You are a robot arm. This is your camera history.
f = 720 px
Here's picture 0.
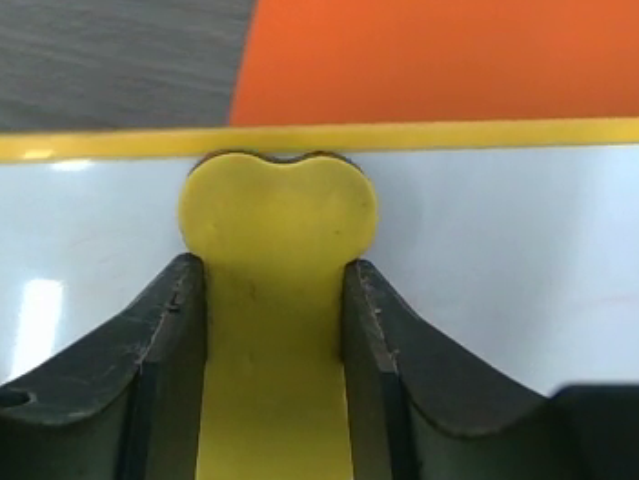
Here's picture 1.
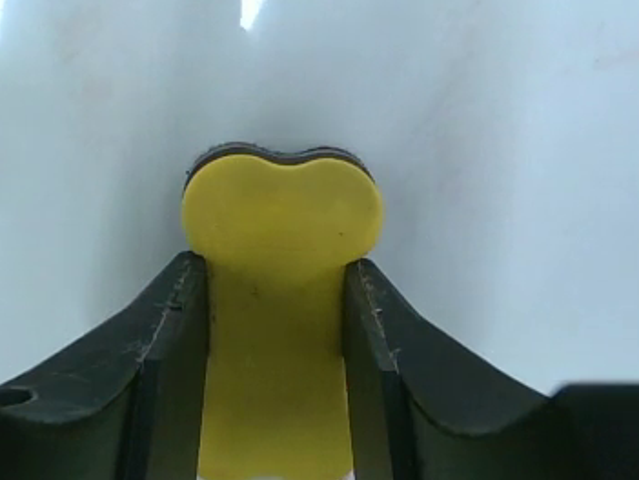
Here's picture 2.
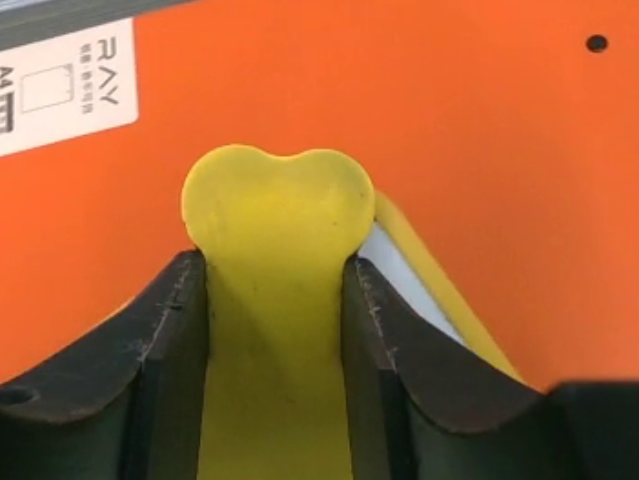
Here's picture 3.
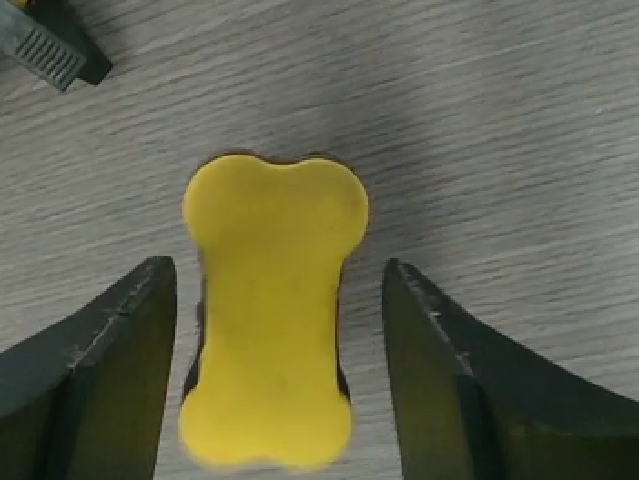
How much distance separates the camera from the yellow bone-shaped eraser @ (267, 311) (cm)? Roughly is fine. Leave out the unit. 14
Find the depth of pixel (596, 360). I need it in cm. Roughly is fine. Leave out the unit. 19
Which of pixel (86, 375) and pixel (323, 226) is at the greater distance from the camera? pixel (323, 226)
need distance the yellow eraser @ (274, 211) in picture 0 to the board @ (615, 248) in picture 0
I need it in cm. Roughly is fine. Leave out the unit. 7
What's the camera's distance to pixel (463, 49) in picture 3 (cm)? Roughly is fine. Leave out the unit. 19
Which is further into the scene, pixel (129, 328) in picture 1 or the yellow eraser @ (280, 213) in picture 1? yellow eraser @ (280, 213) in picture 1
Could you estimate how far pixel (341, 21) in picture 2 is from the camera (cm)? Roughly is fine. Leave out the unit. 31
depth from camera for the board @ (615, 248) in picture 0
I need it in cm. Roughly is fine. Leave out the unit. 15
